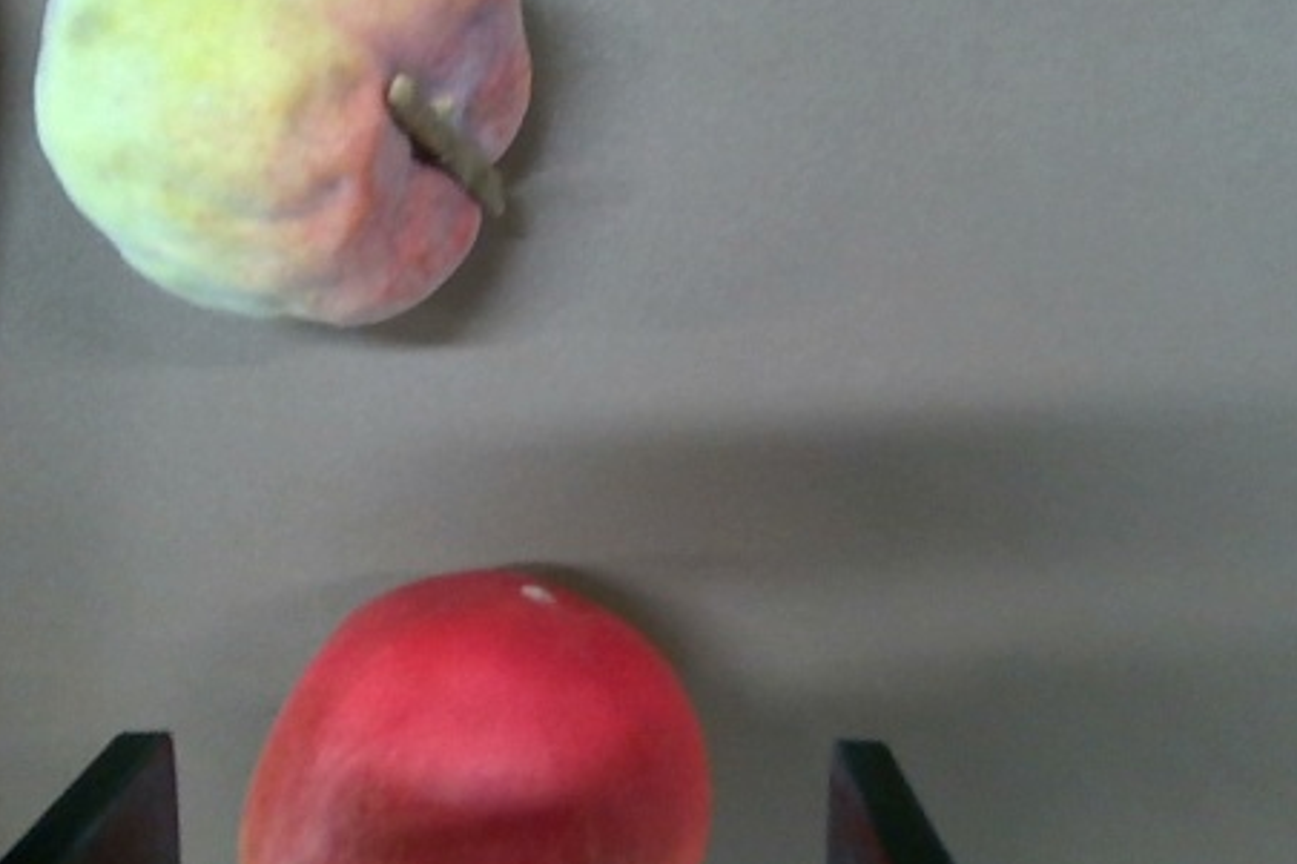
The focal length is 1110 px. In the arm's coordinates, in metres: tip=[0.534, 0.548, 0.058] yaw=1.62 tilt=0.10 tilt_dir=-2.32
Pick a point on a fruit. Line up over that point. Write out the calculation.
Fruit: at (474, 816)
Going straight down, the gripper lands at: (513, 764)
Gap right in the picture: about -0.005 m
Gap up in the picture: about -0.006 m
Picture right, in the arm's axes = (cos(yaw), sin(yaw)) = (cos(1.62), sin(1.62)) = (-0.049, 0.999)
Picture up, in the arm's axes = (-sin(yaw), cos(yaw)) = (-0.999, -0.049)
Move = gap right * picture right + gap up * picture up = -0.005 * (-0.049, 0.999) + (-0.006) * (-0.999, -0.049) = (0.006, -0.005) m
New position = tip + move = (0.534, 0.548) + (0.006, -0.005) = (0.540, 0.543) m
Length of the move = sqrt(0.006^2 + (-0.005)^2) = 0.008 m
Already lined up (within 0.02 m)? 0.008 < 0.02, so yes
